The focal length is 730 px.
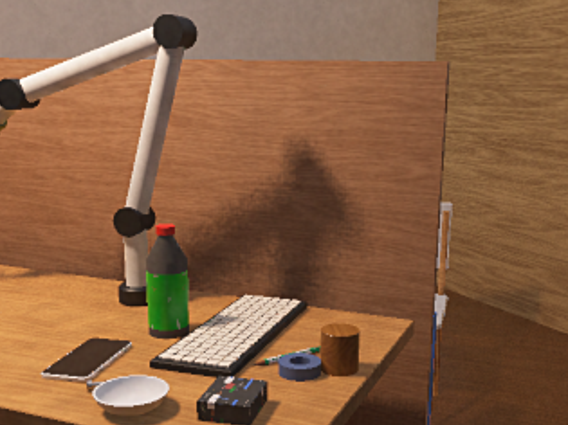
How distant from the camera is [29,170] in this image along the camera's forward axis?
172.6cm

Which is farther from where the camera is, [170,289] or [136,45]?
[136,45]

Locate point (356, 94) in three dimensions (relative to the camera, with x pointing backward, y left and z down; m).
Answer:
(-1.383, -0.136, -0.220)

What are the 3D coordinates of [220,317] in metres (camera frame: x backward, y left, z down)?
(-1.248, 0.109, 0.182)

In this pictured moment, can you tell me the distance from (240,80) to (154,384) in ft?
2.336

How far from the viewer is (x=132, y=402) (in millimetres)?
944

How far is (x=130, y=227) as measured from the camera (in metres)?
1.337

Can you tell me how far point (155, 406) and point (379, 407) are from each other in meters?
0.680

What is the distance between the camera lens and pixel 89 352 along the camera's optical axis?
111.1cm

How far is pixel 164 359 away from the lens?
106.7 centimetres

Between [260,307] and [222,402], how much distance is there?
42.7 centimetres

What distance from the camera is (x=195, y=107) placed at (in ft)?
4.999

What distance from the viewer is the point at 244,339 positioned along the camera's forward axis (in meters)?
1.143

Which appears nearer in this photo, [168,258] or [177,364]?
[177,364]

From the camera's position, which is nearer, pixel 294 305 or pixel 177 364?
pixel 177 364

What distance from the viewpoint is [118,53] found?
1.291m

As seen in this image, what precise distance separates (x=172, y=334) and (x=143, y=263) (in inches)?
8.54
